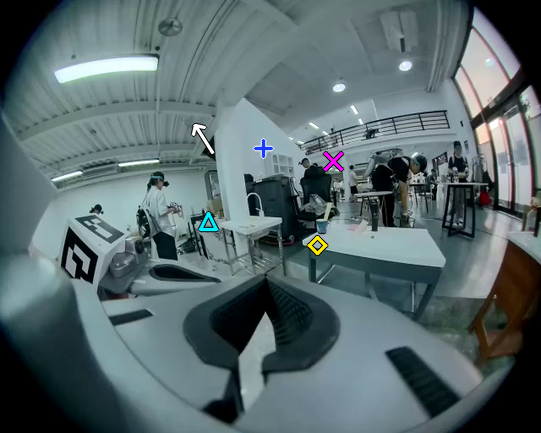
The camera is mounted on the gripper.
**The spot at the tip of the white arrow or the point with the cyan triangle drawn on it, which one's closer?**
The point with the cyan triangle drawn on it

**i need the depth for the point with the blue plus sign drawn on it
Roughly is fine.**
11 feet

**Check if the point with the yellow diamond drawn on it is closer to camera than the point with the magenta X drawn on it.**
Yes

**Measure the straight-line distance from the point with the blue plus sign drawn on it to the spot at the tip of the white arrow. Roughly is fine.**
6 feet

